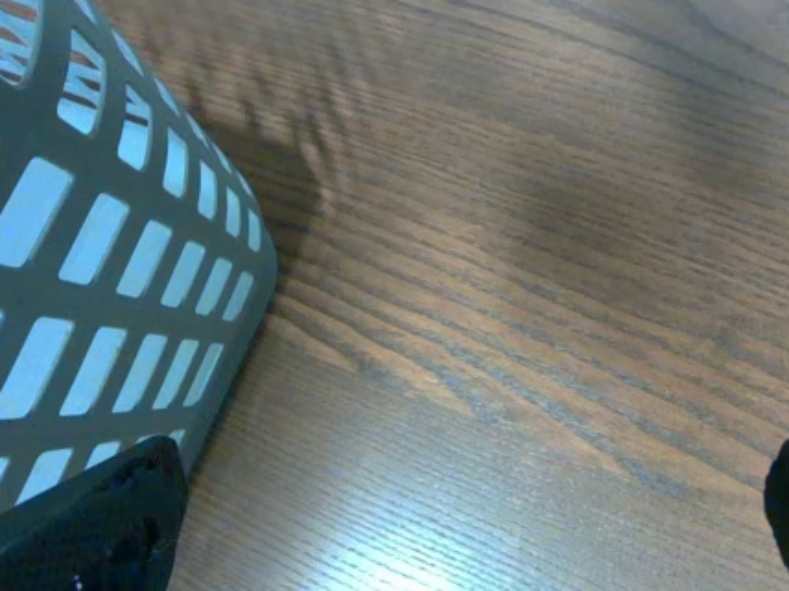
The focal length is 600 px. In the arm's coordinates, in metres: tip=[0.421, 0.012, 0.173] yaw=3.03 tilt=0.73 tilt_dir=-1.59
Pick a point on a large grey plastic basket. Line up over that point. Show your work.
Large grey plastic basket: pixel (78, 260)
Going straight down, the gripper lands at: (505, 442)
Error right in the picture: about -0.104 m
Error up in the picture: about 0.047 m
Picture right, in the arm's axes = (cos(yaw), sin(yaw)) = (cos(3.03), sin(3.03)) = (-0.994, 0.111)
Picture up, in the arm's axes = (-sin(yaw), cos(yaw)) = (-0.111, -0.994)
Move = error right * picture right + error up * picture up = -0.104 * (-0.994, 0.111) + 0.047 * (-0.111, -0.994) = (0.098, -0.058) m
Goal = tip + move = (0.421, 0.012) + (0.098, -0.058) = (0.519, -0.046) m
Distance to move = sqrt(0.098^2 + (-0.058)^2) = 0.114 m
Lined up already (within 0.02 m)? 0.114 >= 0.02, so no
